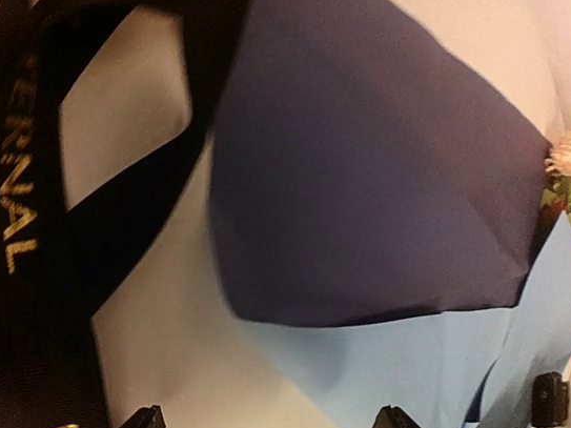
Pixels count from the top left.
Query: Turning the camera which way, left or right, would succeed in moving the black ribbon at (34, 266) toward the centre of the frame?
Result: left
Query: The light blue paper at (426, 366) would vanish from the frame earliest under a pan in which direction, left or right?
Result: left
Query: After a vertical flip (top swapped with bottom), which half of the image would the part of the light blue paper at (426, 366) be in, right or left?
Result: right
